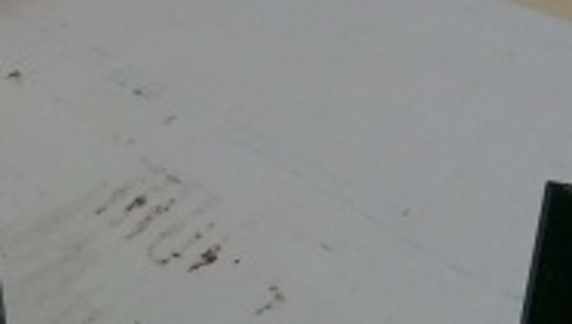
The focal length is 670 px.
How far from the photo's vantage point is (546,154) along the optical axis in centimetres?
31.4

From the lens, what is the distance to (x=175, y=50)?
0.382 meters

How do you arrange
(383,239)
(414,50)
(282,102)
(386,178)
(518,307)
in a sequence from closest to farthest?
(518,307) → (383,239) → (386,178) → (282,102) → (414,50)

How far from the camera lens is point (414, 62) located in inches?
14.65

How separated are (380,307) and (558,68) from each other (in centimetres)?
19.0

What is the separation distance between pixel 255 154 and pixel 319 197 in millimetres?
40

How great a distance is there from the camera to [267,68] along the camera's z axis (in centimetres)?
36.7

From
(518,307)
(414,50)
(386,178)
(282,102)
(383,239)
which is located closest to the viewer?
(518,307)

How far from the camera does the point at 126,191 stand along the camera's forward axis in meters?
0.291

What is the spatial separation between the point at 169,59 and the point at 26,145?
99 millimetres

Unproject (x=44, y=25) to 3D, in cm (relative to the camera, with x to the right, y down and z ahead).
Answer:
(-15.0, -8.5, 40.6)

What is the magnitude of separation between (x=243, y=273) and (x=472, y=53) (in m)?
0.197

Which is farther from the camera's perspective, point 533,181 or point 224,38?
point 224,38

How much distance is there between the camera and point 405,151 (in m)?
0.315

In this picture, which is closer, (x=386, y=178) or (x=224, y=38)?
(x=386, y=178)

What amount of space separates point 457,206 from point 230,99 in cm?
12.6

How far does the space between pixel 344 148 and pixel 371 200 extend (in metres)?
0.036

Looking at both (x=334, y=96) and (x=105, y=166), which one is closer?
(x=105, y=166)

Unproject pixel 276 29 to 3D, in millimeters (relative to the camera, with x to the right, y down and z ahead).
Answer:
(-7, -77, 400)

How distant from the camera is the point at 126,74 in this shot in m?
0.362

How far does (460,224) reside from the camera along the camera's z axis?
0.278 meters

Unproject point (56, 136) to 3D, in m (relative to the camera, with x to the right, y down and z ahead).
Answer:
(-0.114, -0.013, 0.320)

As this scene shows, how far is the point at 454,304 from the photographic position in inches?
9.72
